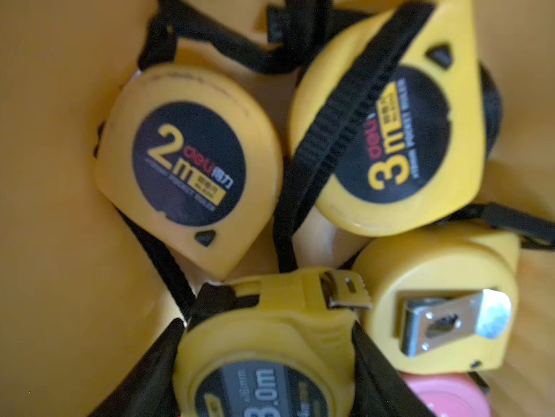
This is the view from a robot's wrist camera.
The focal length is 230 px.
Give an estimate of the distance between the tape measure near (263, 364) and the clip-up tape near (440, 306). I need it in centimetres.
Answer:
Roughly 6.3 centimetres in a straight line.
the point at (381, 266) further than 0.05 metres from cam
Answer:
Yes
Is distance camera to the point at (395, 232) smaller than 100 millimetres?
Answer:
Yes
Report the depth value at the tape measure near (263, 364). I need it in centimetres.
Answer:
I'd estimate 6.6 centimetres.
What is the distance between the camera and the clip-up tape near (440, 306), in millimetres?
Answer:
Estimated at 84 millimetres.
